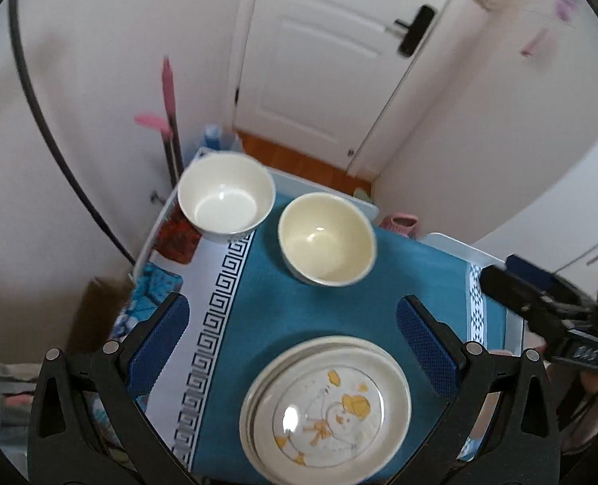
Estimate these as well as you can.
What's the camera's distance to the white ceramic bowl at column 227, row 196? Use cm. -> approximately 29.2 cm
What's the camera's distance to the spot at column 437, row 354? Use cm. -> approximately 7.1 cm
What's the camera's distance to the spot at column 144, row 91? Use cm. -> approximately 49.1 cm
